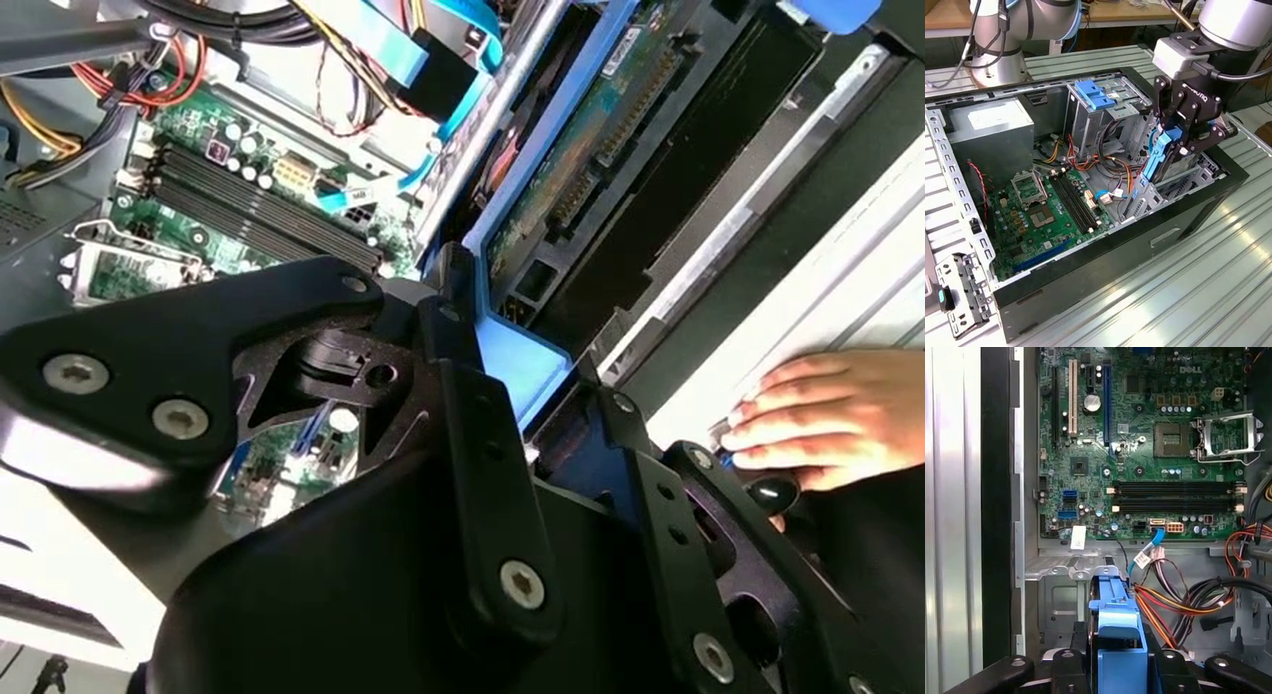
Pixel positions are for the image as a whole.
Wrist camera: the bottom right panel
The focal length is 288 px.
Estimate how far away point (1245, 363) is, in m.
0.333
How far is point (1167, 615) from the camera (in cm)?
34.5
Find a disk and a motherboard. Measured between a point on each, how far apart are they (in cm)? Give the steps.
Disk: at (1115, 632), depth ≈ 12.2 cm
Motherboard: at (1156, 441), depth ≈ 33.7 cm
Difference across the image ≈ 15.7 cm
Depth difference = 33.7 - 12.2 = 21.5 cm
Total distance = √(difference across the image² + depth difference²) = √(15.7² + 21.5²) = 26.6 cm
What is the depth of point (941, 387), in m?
0.360
